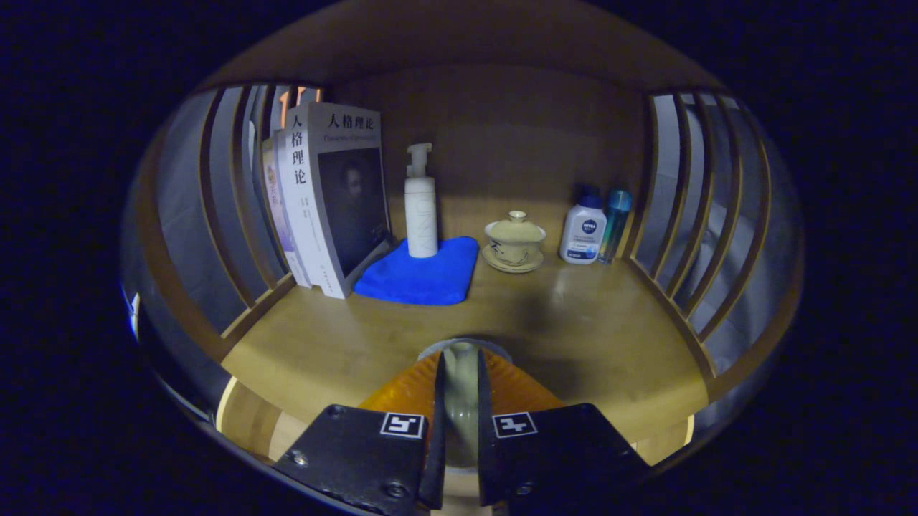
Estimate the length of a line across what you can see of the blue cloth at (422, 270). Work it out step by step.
True size: about 13.3 cm
Endpoints: (365, 270), (472, 270)
Size in the image = 472 - 365 = 107 px
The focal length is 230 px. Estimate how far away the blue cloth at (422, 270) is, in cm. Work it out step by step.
Distance = focal length * true size / size in the image = 230 * 13.3 / 107 = 28.6 cm
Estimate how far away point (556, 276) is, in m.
0.305
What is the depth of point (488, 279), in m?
0.299
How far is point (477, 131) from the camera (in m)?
0.274
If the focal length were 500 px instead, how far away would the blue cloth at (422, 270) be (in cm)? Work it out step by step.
Distance = focal length * true size / size in the image = 500 * 13.3 / 107 = 62.1 cm
